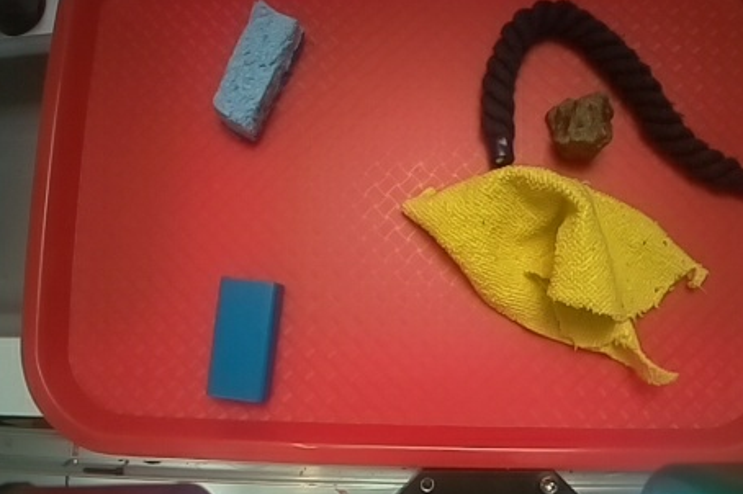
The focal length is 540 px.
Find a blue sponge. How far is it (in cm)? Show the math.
Pixel: (264, 54)
Endpoints: (230, 127), (282, 16)
Size in the image = sqrt((282 - 230)**2 + (127 - 16)**2) = 123 px
True size ~ 6.7 cm
Depth = focal length * true size / size in the image = 540 * 6.7 / 123 = 29.4 cm
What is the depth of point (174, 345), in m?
0.280
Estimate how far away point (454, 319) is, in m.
0.281
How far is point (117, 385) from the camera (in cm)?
27.9
